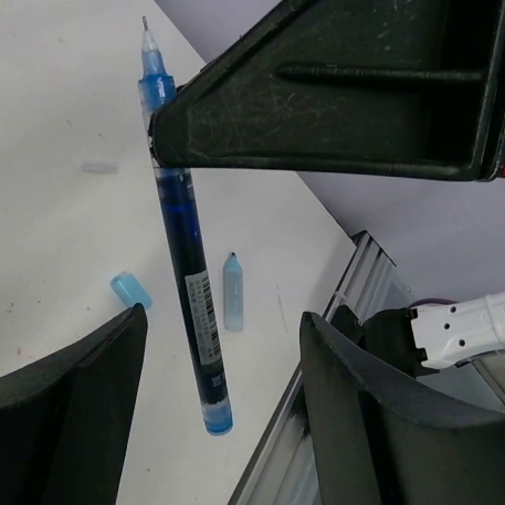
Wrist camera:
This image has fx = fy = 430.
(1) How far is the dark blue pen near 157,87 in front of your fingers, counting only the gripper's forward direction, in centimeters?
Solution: Looks like 2.1 centimeters.
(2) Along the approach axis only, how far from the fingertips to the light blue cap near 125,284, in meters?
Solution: 0.182 meters ahead.
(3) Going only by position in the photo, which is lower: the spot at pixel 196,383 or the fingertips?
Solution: The spot at pixel 196,383 is lower in the photo.
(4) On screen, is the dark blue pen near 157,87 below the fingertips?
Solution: No.
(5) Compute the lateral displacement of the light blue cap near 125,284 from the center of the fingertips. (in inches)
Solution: 4.4 inches left, roughly.
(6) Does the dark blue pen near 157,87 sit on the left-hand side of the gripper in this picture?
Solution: yes
